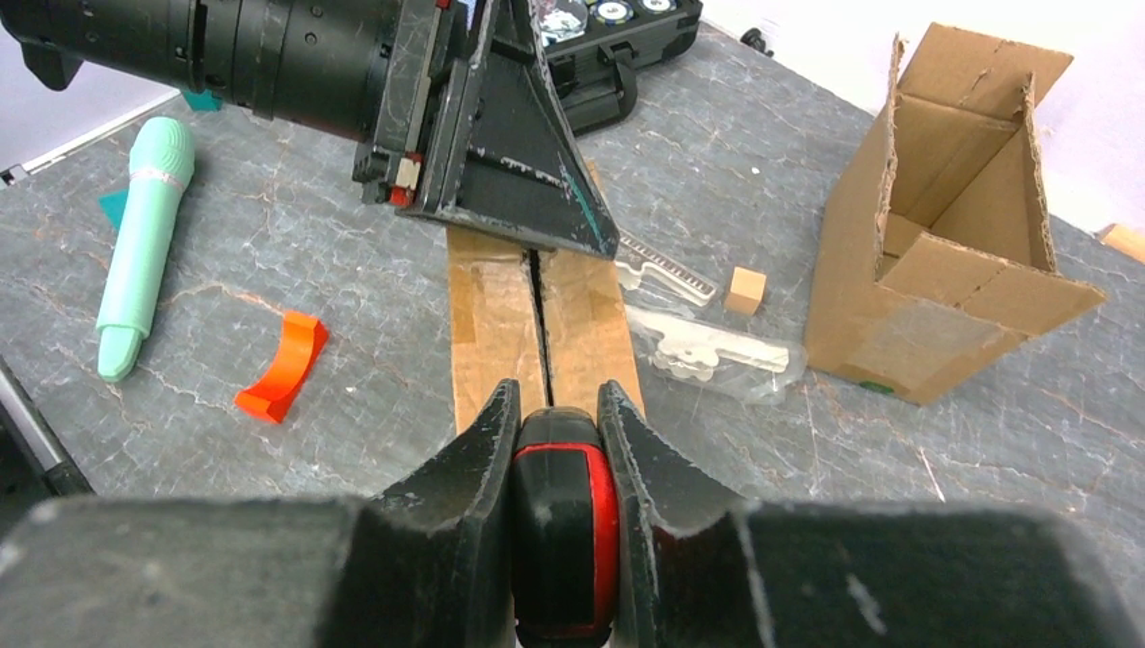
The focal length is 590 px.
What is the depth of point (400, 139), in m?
0.19
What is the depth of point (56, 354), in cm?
42.9
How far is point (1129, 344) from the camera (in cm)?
46.1
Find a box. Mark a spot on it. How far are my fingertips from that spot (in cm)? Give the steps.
Where the fingertips would meet: pixel (563, 391), depth ≈ 15.0 cm
Box: pixel (940, 289), depth ≈ 32.1 cm
Ahead = object depth - fingertip depth = 32.1 - 15.0 = 17.1 cm
Right of the fingertips ≈ 20.7 cm
Down from the fingertips ≈ -3.7 cm
Straight-line distance = sqrt(ahead^2 + right^2 + down^2) = sqrt(17.1^2 + 20.7^2 + (-3.7)^2) = 27.1 cm
